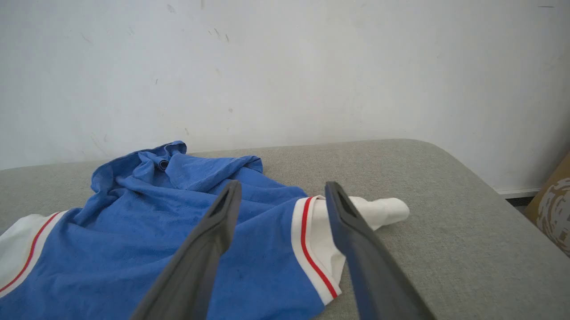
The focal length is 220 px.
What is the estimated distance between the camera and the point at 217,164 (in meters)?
0.354

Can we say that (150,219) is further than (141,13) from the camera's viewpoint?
No

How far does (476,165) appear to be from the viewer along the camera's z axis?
57.9 centimetres

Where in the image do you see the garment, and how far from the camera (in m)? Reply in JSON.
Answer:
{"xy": [147, 248], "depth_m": 0.230}

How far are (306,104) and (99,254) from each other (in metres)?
0.440

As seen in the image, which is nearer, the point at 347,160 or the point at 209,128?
the point at 347,160

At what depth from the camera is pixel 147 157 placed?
36.3cm

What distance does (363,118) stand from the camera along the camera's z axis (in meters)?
0.525

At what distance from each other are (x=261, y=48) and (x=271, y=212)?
1.186 ft

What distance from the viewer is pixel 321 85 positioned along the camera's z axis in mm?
485

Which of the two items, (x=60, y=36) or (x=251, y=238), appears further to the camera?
(x=60, y=36)

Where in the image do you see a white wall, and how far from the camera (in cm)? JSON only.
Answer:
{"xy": [285, 66], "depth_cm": 46.7}

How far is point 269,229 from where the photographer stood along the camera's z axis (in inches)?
8.36

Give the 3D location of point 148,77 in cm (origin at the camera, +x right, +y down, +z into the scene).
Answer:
(-29.8, -18.1, 48.6)

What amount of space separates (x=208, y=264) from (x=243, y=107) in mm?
480

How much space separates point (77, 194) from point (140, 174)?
0.121 meters

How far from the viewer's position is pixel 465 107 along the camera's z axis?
495 mm

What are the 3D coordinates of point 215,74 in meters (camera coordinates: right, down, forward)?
(-0.146, -0.182, 0.480)

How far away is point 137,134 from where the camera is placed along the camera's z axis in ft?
1.862
